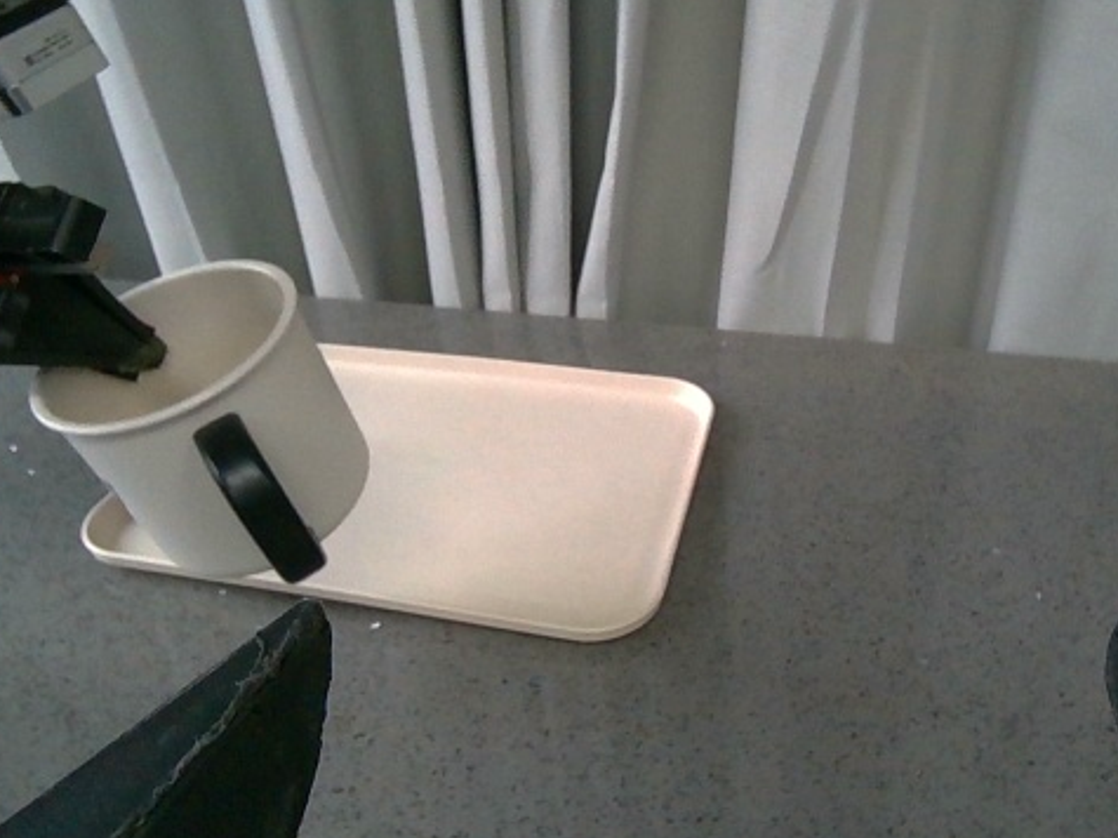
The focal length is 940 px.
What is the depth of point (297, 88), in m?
0.638
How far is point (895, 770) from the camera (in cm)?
36.7
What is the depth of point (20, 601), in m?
0.449
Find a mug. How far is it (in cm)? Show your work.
Location: (231, 448)
Endpoints: (131, 515), (314, 341)
Span in the image = √((314 - 131)² + (515 - 341)²) = 253 px
Real span ≈ 9.1 cm
Depth = focal length · real span / span in the image = 940 · 9.1 / 253 = 33.8 cm
